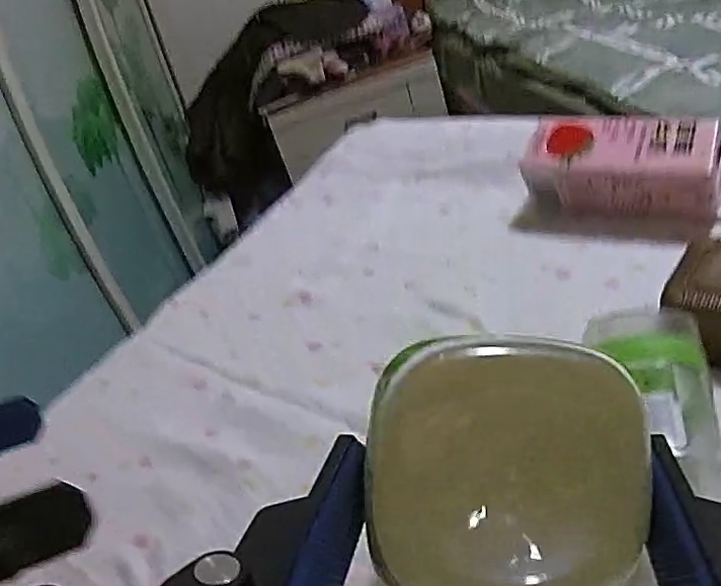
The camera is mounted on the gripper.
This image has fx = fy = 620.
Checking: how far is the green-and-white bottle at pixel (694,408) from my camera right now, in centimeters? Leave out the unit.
17.2
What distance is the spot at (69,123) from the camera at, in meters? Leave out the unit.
1.178
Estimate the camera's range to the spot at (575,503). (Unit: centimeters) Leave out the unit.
9.9
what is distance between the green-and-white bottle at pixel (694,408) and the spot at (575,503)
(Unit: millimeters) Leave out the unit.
98
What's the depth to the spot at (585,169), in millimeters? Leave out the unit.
339
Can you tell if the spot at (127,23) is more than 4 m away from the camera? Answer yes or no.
No.
